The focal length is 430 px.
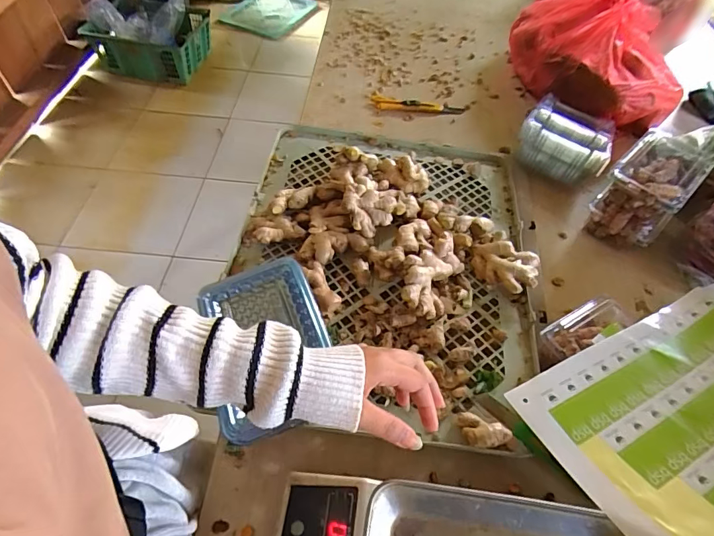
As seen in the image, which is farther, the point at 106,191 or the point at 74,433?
the point at 106,191

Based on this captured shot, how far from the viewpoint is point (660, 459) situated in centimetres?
38.8

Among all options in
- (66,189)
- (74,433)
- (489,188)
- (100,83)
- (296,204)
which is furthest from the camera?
(100,83)

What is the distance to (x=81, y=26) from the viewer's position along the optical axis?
5.901 ft

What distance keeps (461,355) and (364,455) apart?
0.520 feet

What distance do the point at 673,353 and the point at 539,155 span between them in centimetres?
36.1

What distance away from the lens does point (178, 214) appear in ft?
4.82

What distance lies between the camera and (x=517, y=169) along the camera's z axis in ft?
2.41

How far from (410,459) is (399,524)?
0.392 feet

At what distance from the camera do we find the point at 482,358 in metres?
0.51

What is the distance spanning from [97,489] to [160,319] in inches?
4.70

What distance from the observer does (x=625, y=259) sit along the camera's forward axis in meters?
0.66

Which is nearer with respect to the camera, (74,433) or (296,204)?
(74,433)

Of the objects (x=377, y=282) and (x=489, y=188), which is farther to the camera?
(x=489, y=188)

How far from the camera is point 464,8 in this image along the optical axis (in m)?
1.05

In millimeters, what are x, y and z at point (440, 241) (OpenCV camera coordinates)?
(109, -34, 560)

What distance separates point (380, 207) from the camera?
1.938 ft

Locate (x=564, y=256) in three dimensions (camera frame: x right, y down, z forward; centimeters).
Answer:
(31.9, -1.8, 65.9)

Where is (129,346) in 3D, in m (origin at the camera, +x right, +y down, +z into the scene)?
(-0.162, 0.056, 0.307)

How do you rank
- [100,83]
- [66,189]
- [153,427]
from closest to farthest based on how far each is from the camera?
[153,427]
[66,189]
[100,83]

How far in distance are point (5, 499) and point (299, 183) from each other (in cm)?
57.0

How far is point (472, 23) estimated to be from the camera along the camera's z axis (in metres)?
1.03

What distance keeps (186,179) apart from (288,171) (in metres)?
1.08
